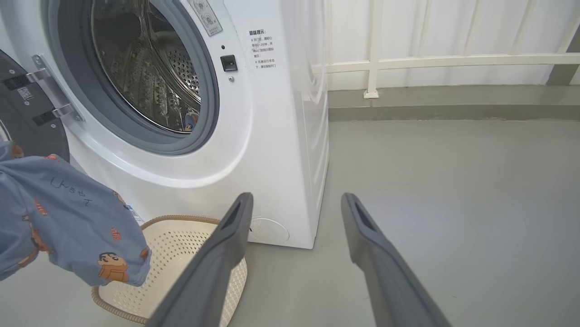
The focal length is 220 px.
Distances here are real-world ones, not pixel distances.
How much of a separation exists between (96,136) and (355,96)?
0.982m

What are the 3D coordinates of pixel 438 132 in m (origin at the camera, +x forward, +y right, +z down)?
(0.852, 0.574, -0.118)

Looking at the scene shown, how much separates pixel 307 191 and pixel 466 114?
858 mm

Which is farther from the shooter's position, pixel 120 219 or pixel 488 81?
pixel 488 81

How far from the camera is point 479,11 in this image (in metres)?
0.787

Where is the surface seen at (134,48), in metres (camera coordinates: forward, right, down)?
(0.602, -0.432, -0.317)

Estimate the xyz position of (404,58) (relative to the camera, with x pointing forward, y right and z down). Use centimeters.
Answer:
(94.1, 49.1, -44.7)

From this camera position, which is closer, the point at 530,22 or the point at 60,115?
the point at 60,115

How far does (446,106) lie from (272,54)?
35.72 inches

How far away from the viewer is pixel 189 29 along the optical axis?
0.975 ft

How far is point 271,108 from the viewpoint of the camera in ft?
1.055

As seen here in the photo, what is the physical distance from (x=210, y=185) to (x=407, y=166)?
0.610 metres

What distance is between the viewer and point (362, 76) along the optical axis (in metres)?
1.040

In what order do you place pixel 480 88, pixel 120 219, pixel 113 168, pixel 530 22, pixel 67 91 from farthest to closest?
pixel 480 88 → pixel 530 22 → pixel 113 168 → pixel 67 91 → pixel 120 219

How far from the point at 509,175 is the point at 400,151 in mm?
310

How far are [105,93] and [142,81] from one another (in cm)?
16.9

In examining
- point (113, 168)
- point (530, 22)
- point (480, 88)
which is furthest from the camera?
point (480, 88)

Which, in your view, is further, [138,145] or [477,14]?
[477,14]

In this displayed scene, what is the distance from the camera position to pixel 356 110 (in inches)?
38.98

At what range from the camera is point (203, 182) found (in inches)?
18.38

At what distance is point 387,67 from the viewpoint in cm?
95.5

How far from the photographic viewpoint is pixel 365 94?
104.1 cm

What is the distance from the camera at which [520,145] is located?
0.722m
